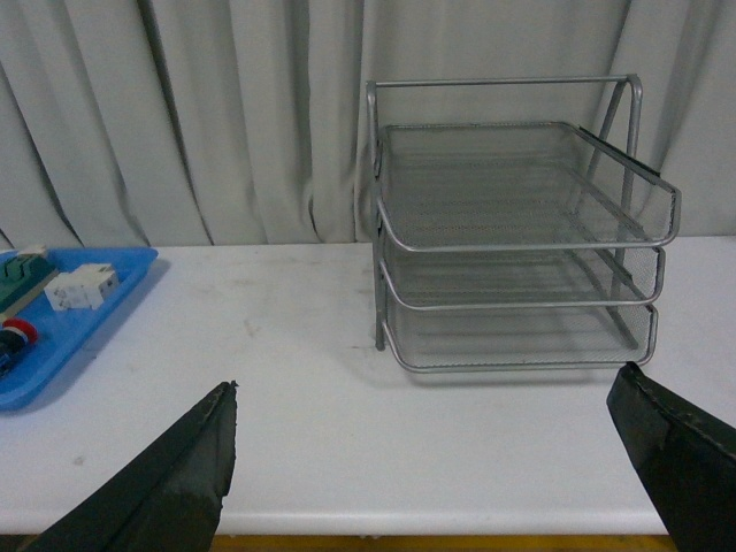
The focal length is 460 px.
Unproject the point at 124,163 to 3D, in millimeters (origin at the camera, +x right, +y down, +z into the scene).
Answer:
(-349, -169, 651)

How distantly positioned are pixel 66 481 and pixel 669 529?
0.452 meters

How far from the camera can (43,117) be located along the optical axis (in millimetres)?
630

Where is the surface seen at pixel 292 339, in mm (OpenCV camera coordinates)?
(-89, 69, 541)

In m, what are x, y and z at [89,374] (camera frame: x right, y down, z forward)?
(-0.308, 0.102, 0.501)

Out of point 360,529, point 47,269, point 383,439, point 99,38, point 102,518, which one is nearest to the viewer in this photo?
point 102,518

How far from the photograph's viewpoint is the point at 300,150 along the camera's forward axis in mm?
650

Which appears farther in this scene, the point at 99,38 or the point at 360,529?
the point at 99,38

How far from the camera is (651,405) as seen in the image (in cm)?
8.7

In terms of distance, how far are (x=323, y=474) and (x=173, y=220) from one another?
0.497 m

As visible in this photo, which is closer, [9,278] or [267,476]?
[267,476]

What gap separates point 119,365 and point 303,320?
213 millimetres

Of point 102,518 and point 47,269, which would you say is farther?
point 47,269

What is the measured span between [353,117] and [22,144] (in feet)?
1.574

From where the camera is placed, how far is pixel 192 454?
0.079 metres

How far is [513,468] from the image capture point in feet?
1.247

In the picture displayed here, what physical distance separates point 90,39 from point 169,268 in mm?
312

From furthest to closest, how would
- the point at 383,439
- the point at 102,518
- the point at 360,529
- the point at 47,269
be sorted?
1. the point at 47,269
2. the point at 383,439
3. the point at 360,529
4. the point at 102,518

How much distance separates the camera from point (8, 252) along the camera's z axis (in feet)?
2.496

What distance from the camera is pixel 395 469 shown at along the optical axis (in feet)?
1.258

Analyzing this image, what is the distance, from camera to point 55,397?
0.472 meters

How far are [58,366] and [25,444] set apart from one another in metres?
0.090

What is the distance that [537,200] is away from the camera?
67.3 centimetres
